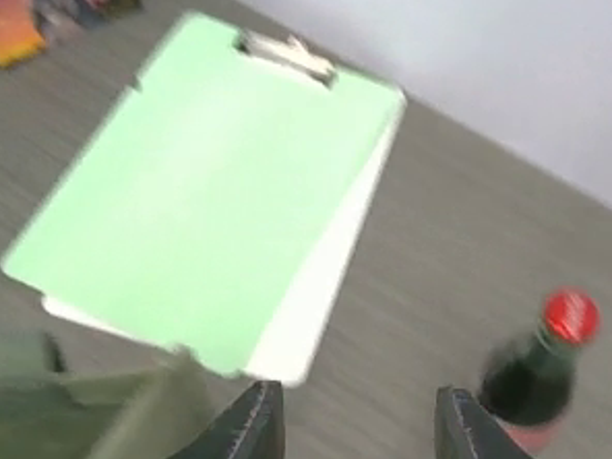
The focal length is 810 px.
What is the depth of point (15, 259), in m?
0.65
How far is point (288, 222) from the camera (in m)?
0.68
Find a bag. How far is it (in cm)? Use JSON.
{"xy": [25, 441], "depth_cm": 35.3}
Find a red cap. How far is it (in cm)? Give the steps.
Location: (571, 315)
Endpoints: (544, 316), (598, 316)
Size in pixels = 598 - 544 = 54 px
Actual size ≈ 2.6 cm
Distance = focal length × actual size / size in pixels = 810 × 2.6 / 54 = 39.0 cm
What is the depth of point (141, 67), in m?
0.74
